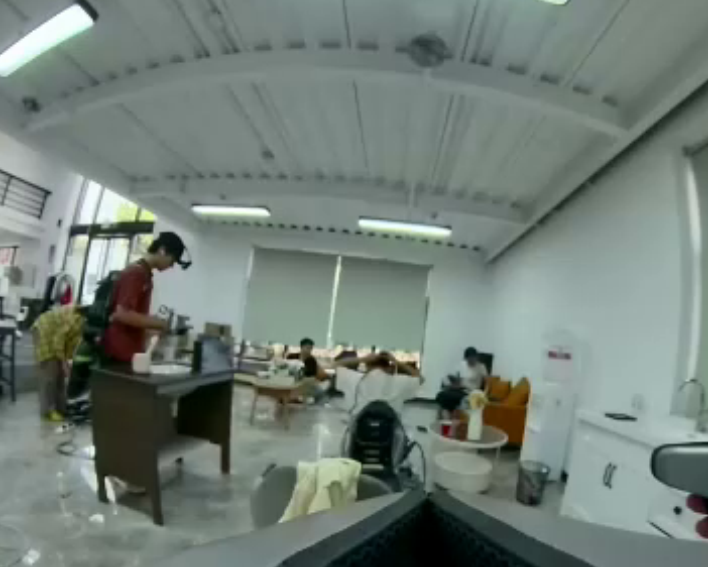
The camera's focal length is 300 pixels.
1. Relative to the spot at pixel (214, 406), how far back does the spot at pixel (418, 352) sit?
2.56 m
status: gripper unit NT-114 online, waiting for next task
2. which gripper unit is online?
NT-114
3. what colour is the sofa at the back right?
orange
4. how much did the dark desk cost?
can't tell from the photo
5. I want to know how far the spot at pixel (243, 103) is from the garment near (317, 485).
2.95 m
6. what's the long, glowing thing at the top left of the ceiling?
a ceiling light
7. How far into the scene is the garment near (317, 485), counting from the camera?
0.48 m
